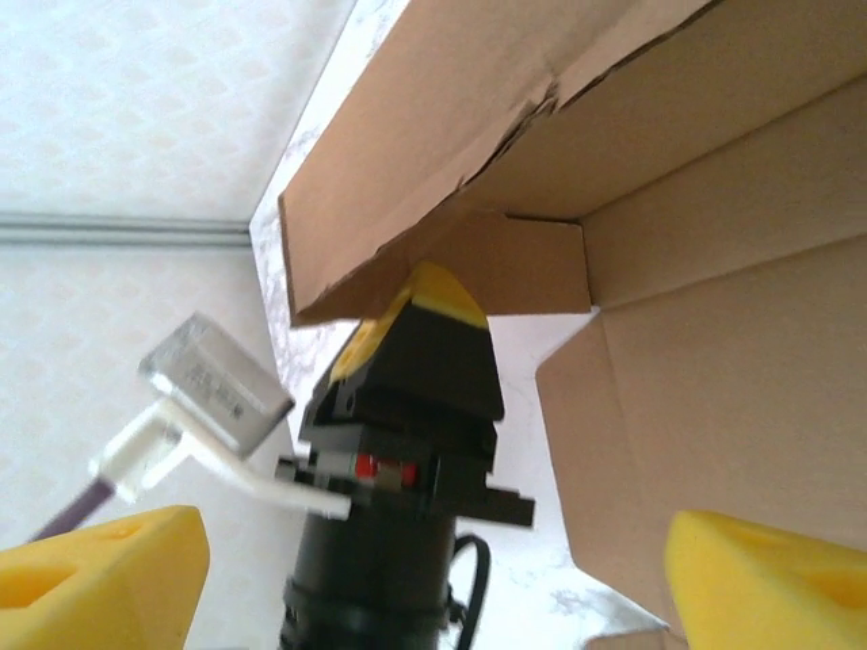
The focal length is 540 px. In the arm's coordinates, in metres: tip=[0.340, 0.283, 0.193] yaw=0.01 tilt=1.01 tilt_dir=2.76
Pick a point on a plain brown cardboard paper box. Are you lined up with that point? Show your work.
Plain brown cardboard paper box: at (648, 161)
Spot straight below the gripper: (846, 402)
Gap right in the image ≈ -0.059 m
Gap up in the image ≈ 0.091 m
Image right, in the arm's axes = (cos(yaw), sin(yaw)) = (cos(0.01), sin(0.01)) = (1.000, 0.010)
Image up, in the arm's axes = (-sin(yaw), cos(yaw)) = (-0.010, 1.000)
Move = gap right · image right + gap up · image up = -0.059 · (1.000, 0.010) + 0.091 · (-0.010, 1.000) = (-0.060, 0.090) m
New position = tip + move = (0.340, 0.283) + (-0.060, 0.090) = (0.280, 0.373) m
Distance to move = √((-0.060)² + 0.090²) = 0.108 m
Lined up (within 0.02 m)? 0.108 ≥ 0.02, so no
